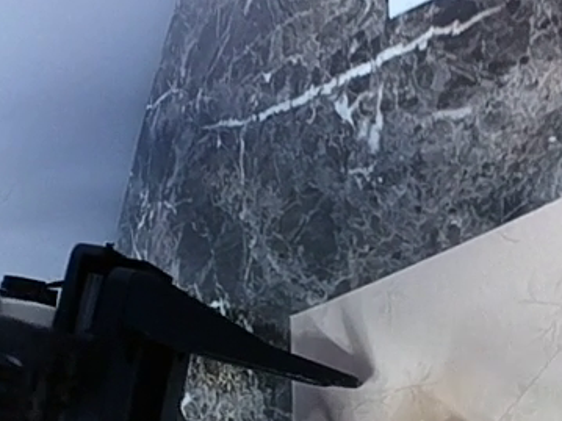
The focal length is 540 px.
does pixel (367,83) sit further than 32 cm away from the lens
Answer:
no
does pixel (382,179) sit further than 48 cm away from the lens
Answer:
no
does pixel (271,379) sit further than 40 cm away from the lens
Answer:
no
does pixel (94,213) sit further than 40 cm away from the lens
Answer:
yes
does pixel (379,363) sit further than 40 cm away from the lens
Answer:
no
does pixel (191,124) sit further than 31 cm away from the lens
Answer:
yes
